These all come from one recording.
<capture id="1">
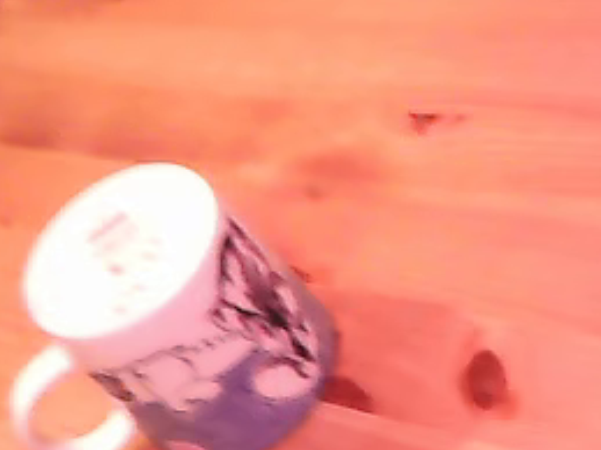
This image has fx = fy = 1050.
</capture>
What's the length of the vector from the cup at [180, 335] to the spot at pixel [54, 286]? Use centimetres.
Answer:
Approximately 5.2 centimetres.
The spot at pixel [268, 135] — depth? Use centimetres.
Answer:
Estimated at 49.8 centimetres.
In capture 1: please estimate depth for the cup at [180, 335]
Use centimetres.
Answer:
34.0 centimetres.
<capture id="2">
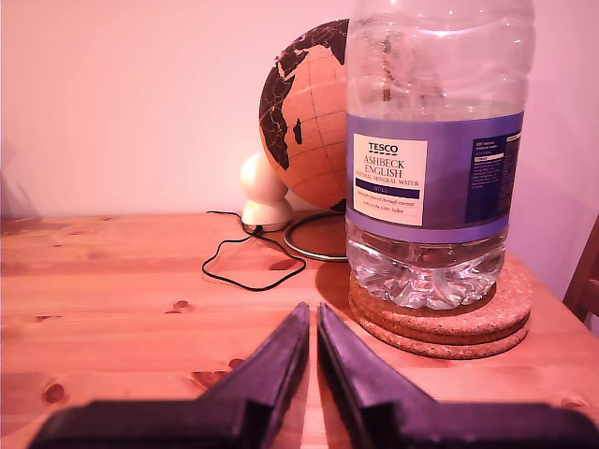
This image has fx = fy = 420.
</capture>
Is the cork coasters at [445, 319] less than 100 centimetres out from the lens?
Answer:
Yes.
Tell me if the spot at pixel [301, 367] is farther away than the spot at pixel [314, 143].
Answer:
No.
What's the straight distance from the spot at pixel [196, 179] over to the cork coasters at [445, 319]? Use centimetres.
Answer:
About 50.4 centimetres, straight-line.
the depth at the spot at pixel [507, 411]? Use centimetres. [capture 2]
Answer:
5.6 centimetres.
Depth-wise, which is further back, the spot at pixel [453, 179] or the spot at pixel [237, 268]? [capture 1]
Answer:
The farther one is the spot at pixel [453, 179].
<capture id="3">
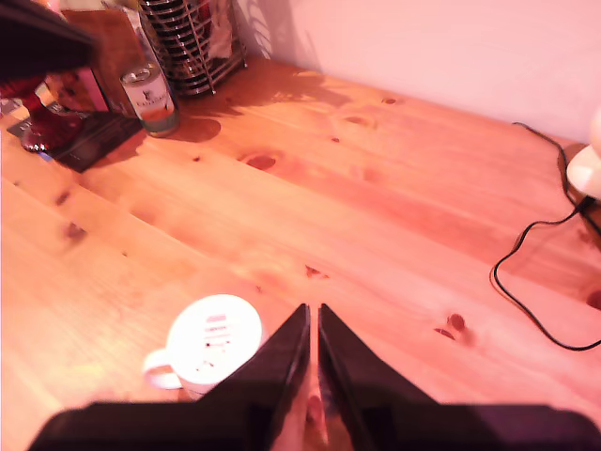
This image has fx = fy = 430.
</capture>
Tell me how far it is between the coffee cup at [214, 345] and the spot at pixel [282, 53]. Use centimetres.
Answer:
I'd say 55.6 centimetres.
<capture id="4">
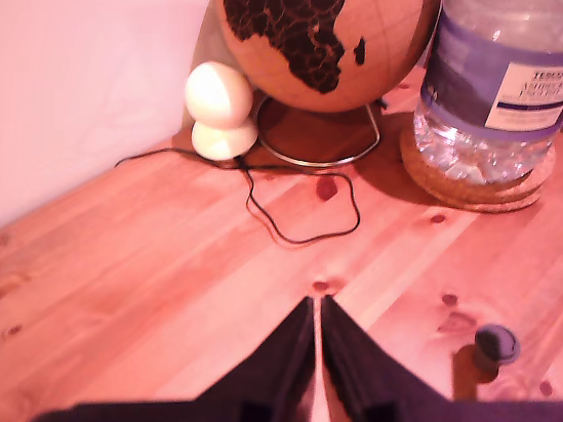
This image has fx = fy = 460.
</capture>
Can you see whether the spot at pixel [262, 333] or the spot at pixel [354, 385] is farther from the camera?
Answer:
The farther one is the spot at pixel [262, 333].
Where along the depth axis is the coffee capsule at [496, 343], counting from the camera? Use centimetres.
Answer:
The coffee capsule at [496, 343] sits about 39.0 centimetres away.
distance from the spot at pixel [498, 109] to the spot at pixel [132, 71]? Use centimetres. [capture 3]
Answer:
The distance is about 50.0 centimetres.
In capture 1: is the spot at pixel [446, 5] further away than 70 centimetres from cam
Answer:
No.
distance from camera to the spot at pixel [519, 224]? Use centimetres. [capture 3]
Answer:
46.1 centimetres from the camera.
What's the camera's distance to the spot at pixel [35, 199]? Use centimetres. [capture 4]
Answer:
56.0 centimetres, roughly.
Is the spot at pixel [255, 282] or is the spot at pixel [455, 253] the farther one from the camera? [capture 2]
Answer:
The spot at pixel [255, 282] is further away.
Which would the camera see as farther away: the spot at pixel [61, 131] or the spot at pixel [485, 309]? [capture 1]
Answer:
Probably the spot at pixel [61, 131].
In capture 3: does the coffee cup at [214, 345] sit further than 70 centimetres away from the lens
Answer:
No.
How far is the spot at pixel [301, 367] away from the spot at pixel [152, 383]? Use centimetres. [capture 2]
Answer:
Around 31.2 centimetres, point to point.
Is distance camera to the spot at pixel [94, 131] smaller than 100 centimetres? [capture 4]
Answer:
Yes.
